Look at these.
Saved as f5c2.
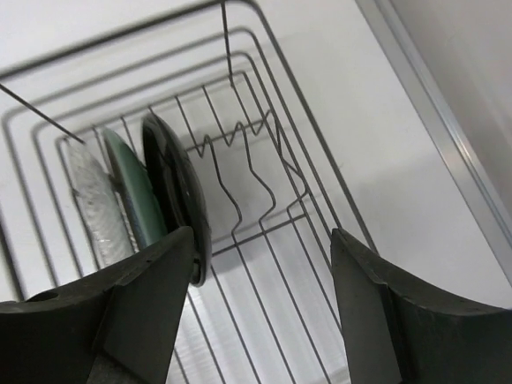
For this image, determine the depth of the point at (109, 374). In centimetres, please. Around 7.8 cm
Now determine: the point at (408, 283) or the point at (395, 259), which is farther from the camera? The point at (395, 259)
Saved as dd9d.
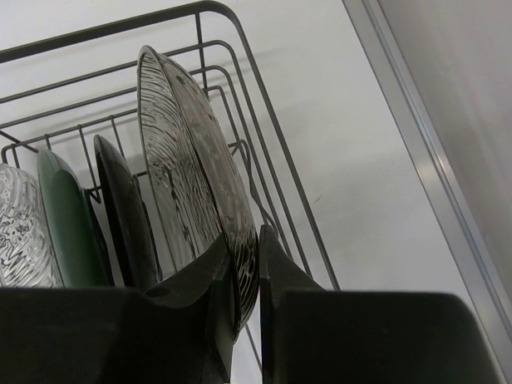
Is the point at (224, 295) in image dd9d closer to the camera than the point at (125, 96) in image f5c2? Yes
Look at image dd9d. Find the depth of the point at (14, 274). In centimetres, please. Around 18.6 cm
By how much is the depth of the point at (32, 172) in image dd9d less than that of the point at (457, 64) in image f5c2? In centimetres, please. 8.3 cm
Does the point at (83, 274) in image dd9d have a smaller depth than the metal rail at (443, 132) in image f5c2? Yes
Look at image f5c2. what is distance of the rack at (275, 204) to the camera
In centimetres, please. Around 36.9 cm
